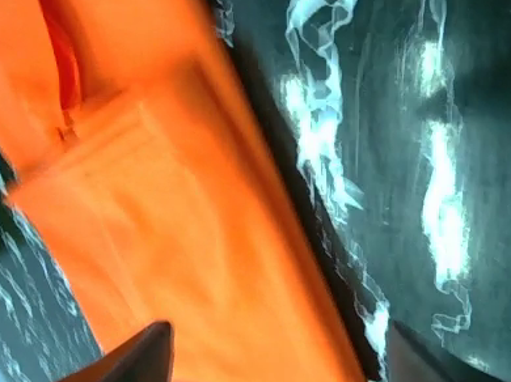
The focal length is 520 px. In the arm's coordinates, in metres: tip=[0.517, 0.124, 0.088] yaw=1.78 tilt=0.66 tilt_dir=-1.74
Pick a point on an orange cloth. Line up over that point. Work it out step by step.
Orange cloth: pixel (83, 51)
Where the gripper would land: (394, 215)
Offset right in the picture: about -0.149 m
Offset up in the picture: about 0.045 m
Picture right, in the arm's axes = (cos(yaw), sin(yaw)) = (cos(1.78), sin(1.78)) = (-0.208, 0.978)
Picture up, in the arm's axes = (-sin(yaw), cos(yaw)) = (-0.978, -0.208)
Move = offset right * picture right + offset up * picture up = -0.149 * (-0.208, 0.978) + 0.045 * (-0.978, -0.208) = (-0.013, -0.155) m
Goal = tip + move = (0.517, 0.124) + (-0.013, -0.155) = (0.504, -0.031) m
Distance to move = sqrt((-0.013)^2 + (-0.155)^2) = 0.156 m
Lined up before moving (within 0.02 m)? 0.156 >= 0.02, so no
